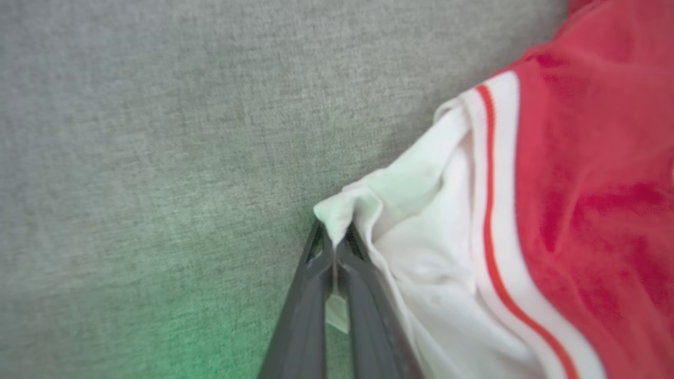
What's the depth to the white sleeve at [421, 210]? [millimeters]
Around 86 mm
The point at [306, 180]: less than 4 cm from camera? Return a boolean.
False
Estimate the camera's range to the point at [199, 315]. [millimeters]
Around 81 mm
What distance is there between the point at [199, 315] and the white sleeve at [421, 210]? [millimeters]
Around 79 mm
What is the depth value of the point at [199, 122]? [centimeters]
Around 8.1 cm
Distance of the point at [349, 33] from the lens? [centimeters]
Around 8.5 cm
